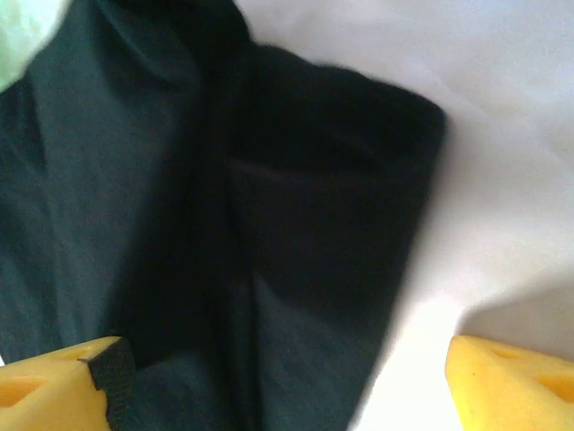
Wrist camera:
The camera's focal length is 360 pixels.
> Kindly provide the distance between the black t-shirt located at (224,225) and the surface at (289,128). Answer in m.
0.038 metres.
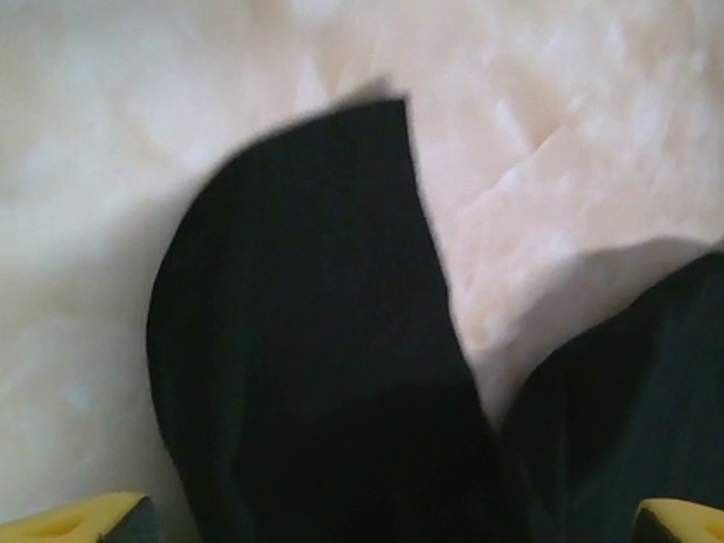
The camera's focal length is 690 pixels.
> Kindly provide the distance between the surface at (326,364) and the surface at (477,509). Answer in m.
0.072 metres.
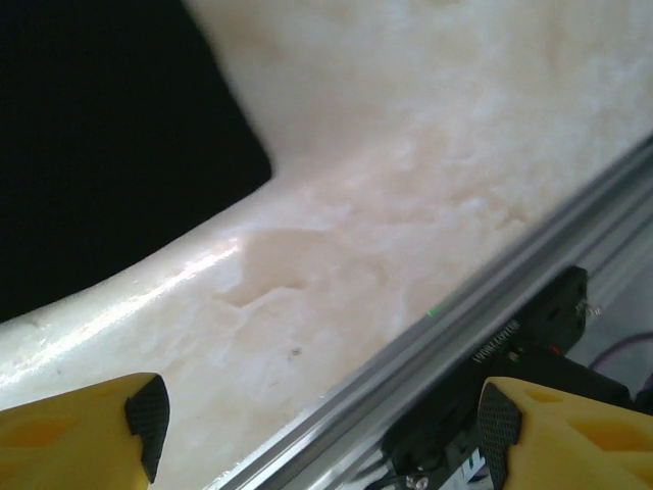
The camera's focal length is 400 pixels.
> Kindly provide the distance between the black cloth located at (103,143) and the metal rail located at (480,307). Answer in m.
0.229 metres.
